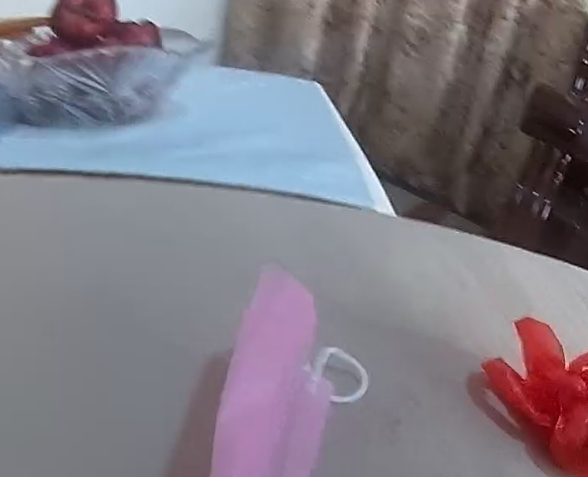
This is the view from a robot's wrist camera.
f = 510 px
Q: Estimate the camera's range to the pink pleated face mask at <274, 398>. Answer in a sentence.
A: The depth of the pink pleated face mask at <274, 398> is 14.3 centimeters.
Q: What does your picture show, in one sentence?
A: It shows a grey table with a pink item and a red item on it, with a light blue surface, a curtain and dark furniture behind.
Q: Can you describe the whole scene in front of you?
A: I'm looking at a pale grey tabletop with a pink item that has a white loop, like a face mask, and a crumpled red item at the right. Behind it is a light blue surface holding dark red, rounded items with clear plastic around them. A brown patterned curtain and some dark wooden furniture are in the background.
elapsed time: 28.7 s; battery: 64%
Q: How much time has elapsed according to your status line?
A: The elapsed time is 28.7 s.
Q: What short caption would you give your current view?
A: Tabletop items in a curtained room
